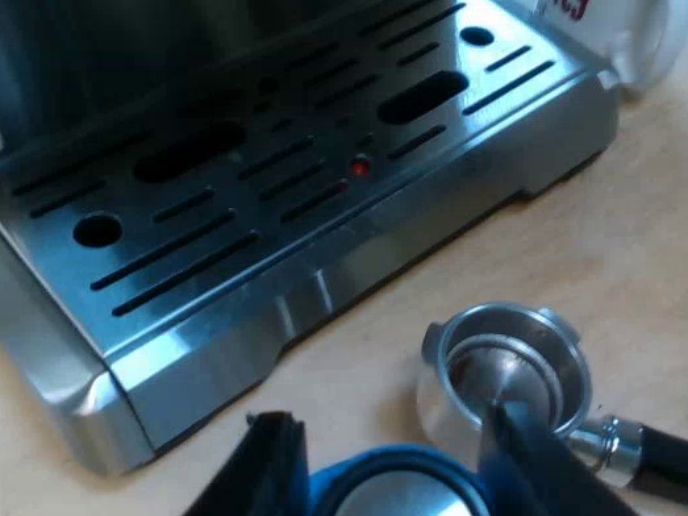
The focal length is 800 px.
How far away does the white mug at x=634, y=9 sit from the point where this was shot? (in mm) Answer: It's about 463 millimetres away.
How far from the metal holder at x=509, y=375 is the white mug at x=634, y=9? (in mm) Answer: Roughly 264 millimetres in a straight line.
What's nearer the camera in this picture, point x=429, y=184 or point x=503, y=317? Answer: I'd say point x=503, y=317.
